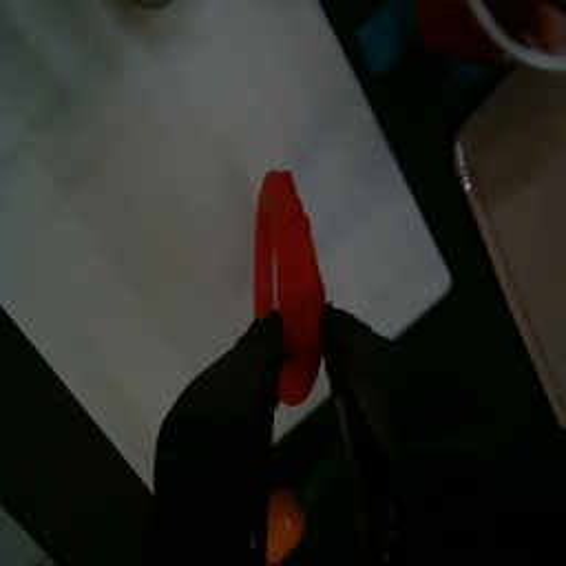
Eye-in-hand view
**Question:** Looking at this photo, is point column 96, row 264 or point column 396, row 449 farther from where the picture was taken? Answer in a sentence.
**Answer:** Of the two, point column 96, row 264 and point column 396, row 449, the farther is point column 96, row 264.

**Question:** Guess how far point column 124, row 116 is from the lens. Answer in metres. A rough figure will do. Answer in a sentence.
**Answer:** The picture puts point column 124, row 116 at a depth of 0.22 metres.

**Question:** How far does the plate at column 522, row 200 lie from the point of view of this shot (metres)? A rough figure will do. Answer in a sentence.
**Answer:** In this image, the depth of the plate at column 522, row 200 is roughly 0.24 metres.

**Question:** Measure point column 69, row 290 to the plate at column 522, row 200, straight line. Answer in metres. A rough figure will do. Answer in a sentence.
**Answer:** The plate at column 522, row 200 lies at a distance from point column 69, row 290 of about 0.32 metres.

**Question:** How far does the camera sit from point column 502, row 133 (metres)? A rough figure will do. Answer in a sentence.
**Answer:** Along the camera's viewing axis, point column 502, row 133 is 0.23 metres out.

**Question:** From the camera, how far is point column 69, row 290 (metres)? A rough figure will do. Answer in a sentence.
**Answer:** Measured from the camera, point column 69, row 290 is 0.24 metres away.

